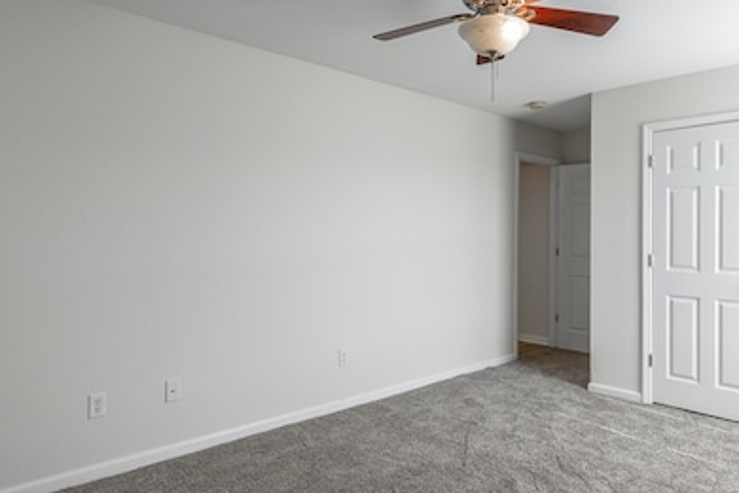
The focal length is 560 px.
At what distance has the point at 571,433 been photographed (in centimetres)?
346

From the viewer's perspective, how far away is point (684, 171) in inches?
151

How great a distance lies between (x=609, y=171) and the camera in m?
4.26

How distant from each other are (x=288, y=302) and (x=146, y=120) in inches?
55.3

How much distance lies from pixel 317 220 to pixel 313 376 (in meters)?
1.06

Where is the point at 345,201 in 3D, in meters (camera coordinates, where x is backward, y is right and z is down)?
(-4.02, -0.16, -0.33)

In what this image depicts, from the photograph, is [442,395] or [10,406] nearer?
[10,406]

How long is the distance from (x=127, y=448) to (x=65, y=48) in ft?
6.75

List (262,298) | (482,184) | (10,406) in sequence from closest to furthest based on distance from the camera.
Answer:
(10,406) < (262,298) < (482,184)

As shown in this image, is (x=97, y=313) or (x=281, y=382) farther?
(x=281, y=382)

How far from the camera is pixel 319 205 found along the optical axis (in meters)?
3.86

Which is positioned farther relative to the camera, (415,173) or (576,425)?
(415,173)

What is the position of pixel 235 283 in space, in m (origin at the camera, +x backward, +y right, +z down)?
(-3.44, -0.80, 0.22)

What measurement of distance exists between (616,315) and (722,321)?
2.43ft

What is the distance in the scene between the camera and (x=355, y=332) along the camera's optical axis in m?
4.11

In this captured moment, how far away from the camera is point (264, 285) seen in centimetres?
357

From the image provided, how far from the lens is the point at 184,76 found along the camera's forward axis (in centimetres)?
319

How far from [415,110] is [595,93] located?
4.70 ft

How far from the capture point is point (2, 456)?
2.65m

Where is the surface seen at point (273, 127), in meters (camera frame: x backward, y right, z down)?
(-3.60, -0.61, -0.77)

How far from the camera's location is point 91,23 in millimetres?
2859

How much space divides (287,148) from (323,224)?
22.8 inches

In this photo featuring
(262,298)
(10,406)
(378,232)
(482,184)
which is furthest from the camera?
(482,184)
